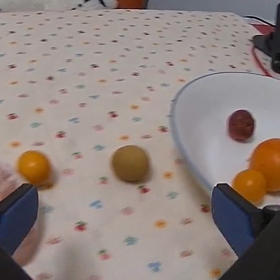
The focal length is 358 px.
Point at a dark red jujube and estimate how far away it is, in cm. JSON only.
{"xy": [242, 124], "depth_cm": 29.5}
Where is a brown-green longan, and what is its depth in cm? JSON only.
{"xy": [130, 164], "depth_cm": 24.5}
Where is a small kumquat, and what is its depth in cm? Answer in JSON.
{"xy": [35, 167], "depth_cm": 22.6}
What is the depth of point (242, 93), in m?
0.33
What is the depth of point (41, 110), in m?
0.30
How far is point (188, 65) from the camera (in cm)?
41.8
